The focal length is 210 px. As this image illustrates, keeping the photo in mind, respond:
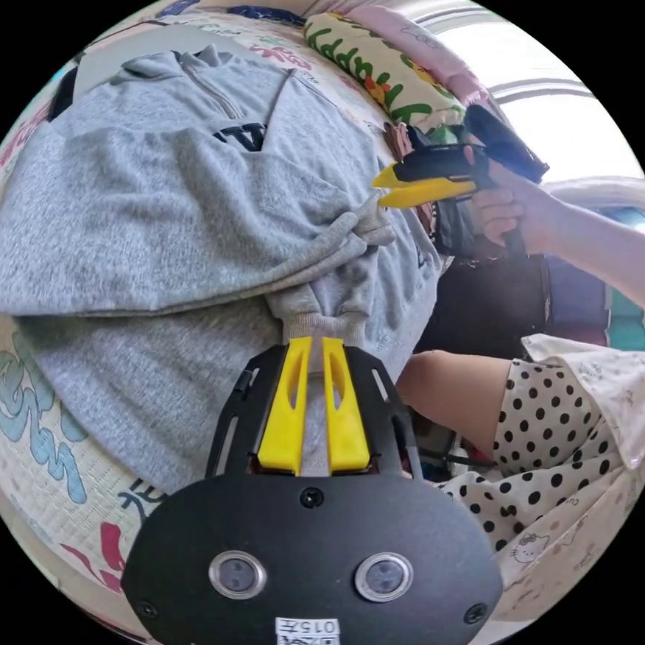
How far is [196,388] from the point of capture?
0.182m

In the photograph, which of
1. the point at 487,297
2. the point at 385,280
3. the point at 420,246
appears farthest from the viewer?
the point at 487,297

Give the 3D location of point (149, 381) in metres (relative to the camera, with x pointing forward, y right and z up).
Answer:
(0.155, -0.171, -0.055)

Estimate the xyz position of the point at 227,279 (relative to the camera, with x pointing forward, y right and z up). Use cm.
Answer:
(20.0, -9.9, 4.6)

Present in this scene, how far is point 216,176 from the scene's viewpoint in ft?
0.625

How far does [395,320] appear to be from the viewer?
0.376 metres

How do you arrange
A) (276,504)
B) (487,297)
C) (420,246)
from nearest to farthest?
(276,504) → (420,246) → (487,297)

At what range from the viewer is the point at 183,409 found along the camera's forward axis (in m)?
0.172

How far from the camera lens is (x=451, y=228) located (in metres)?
0.633

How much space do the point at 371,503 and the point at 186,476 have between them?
23.8cm

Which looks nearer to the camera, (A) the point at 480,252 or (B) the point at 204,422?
(B) the point at 204,422

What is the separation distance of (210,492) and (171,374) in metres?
0.175

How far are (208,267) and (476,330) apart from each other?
1.152 meters

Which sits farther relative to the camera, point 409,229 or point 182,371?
point 409,229

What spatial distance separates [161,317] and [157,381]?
63 millimetres

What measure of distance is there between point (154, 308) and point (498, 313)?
4.048ft

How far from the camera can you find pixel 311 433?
0.822ft

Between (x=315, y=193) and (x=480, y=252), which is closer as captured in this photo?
(x=315, y=193)

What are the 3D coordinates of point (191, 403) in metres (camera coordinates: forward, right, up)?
(0.178, -0.135, -0.082)

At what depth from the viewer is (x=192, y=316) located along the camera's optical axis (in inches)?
7.29

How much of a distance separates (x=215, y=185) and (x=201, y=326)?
16.4 centimetres

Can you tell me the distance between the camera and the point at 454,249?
674 millimetres

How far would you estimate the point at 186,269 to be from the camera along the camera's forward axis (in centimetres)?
18.3
